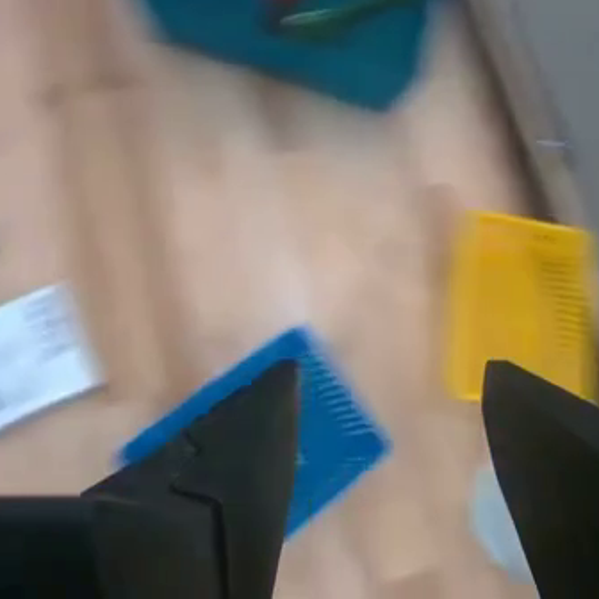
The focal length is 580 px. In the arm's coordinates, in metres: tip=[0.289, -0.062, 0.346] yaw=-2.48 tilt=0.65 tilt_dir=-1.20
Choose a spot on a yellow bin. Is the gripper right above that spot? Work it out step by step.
Yellow bin: pixel (525, 305)
Spot straight below the gripper: (254, 419)
Offset right in the image ~ 0.237 m
Offset up in the image ~ 0.103 m
Image right, in the arm's axes = (cos(yaw), sin(yaw)) = (cos(-2.48), sin(-2.48)) = (-0.789, -0.614)
Image up, in the arm's axes = (-sin(yaw), cos(yaw)) = (0.614, -0.789)
Move = offset right * image right + offset up * image up = 0.237 * (-0.789, -0.614) + 0.103 * (0.614, -0.789) = (-0.124, -0.227) m
Target = tip + move = (0.289, -0.062) + (-0.124, -0.227) = (0.165, -0.289) m
Length of the move = sqrt((-0.124)**2 + (-0.227)**2) = 0.259 m
Lined up (within 0.02 m)? 0.259 >= 0.02, so no
